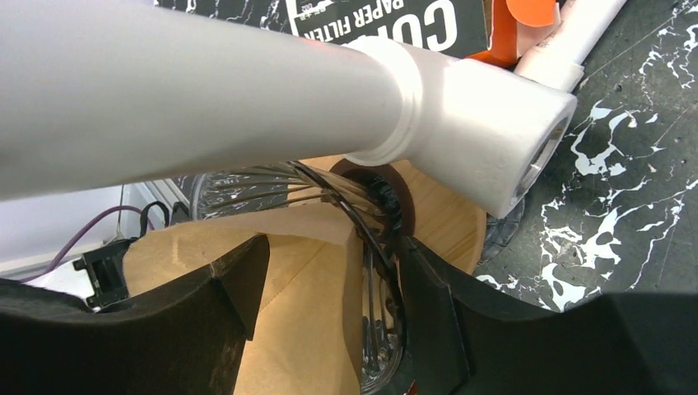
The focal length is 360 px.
[request] how far away is the surface at column 286, row 124 from the camera in this shot
Give it in cm.
[reply] I'd say 6.2 cm.
[request] Which is farther out, the surface at column 147, row 257 or the surface at column 425, row 217?
[reply] the surface at column 425, row 217
[request] closer to camera: the surface at column 113, row 135 or the surface at column 394, row 186?
[reply] The surface at column 113, row 135 is nearer.
